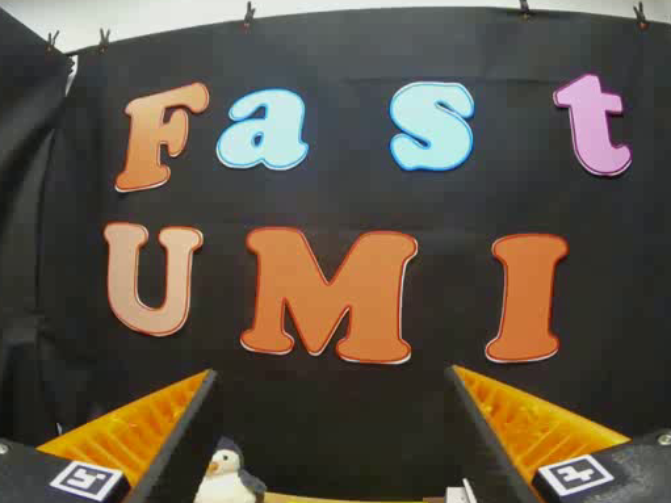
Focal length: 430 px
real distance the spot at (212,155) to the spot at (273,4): 29 in
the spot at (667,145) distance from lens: 30 in
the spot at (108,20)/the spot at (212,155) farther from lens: The spot at (108,20)
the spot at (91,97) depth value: 45 in
